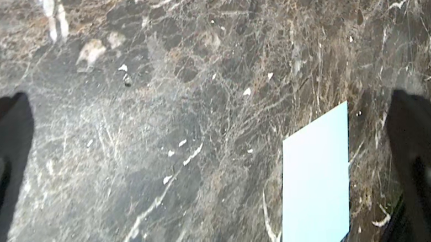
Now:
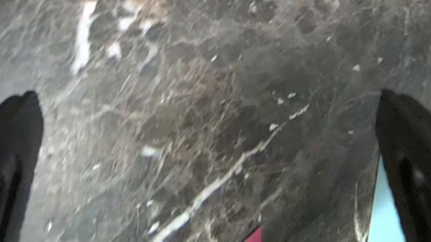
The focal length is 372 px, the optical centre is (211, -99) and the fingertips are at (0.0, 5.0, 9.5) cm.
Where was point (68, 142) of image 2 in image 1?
out of view
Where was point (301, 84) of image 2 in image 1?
[190, 129]
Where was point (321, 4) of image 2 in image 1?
[201, 49]
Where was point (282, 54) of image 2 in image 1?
[166, 110]
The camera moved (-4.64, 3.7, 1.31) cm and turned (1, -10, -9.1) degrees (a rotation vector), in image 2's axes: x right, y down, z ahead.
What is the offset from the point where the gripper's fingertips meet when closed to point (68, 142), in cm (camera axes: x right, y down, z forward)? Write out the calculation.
Match in image 1: out of view, so can't triangulate
Depth ≈ 14.1 cm
Right of the camera ≈ -5.4 cm
Down from the camera ≈ 8.6 cm
From the fingertips = (right, down, depth) − fingertips = (-5.4, 8.6, 14.1) − (0.0, 5.0, 9.5) = (-5.4, 3.6, 4.6) cm
Is that point where the fingertips would close? no
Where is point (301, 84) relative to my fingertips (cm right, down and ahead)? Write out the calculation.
Match in image 1: (190, 129)
Lens distortion: small
Corrected for the turn = (190, 129) rotated by (-1, 10, 9.1) degrees = (218, 136)
Parallax in x = 218 − 301 = -83 px
Pixels from centre = 218 − 211 = 7 px
Depth = (focal length × move right − pixels from centre × move ahead) ÷ parallax = (372 × (-4.64) − 7 × 1.31) ÷ (-83) = (-1726.08 − 9.17) ÷ (-83) = -1735.25 ÷ (-83) = 20.9 cm
Right of the camera ≈ 5.1 cm
Down from the camera ≈ 9.7 cm
From the fingertips = (right, down, depth) − fingertips = (5.1, 9.7, 20.9) − (0.0, 5.0, 9.5) = (5.1, 4.7, 11.4) cm
Is that point where the fingertips would close? no
